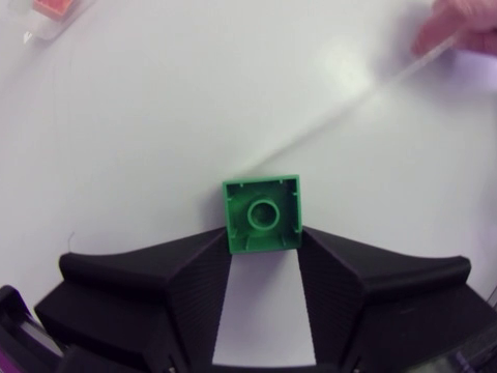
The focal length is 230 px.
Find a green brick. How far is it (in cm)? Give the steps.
Pixel: (261, 200)
Endpoints: (260, 179), (266, 251)
Apparent size = √((266 - 260)² + (251 - 179)²) = 72 px
Actual size ≈ 3.1 cm
Depth = focal length × actual size / apparent size = 230 × 3.1 / 72 = 9.9 cm
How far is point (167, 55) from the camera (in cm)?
11.3
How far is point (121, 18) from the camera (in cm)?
10.9
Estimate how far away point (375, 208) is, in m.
0.125
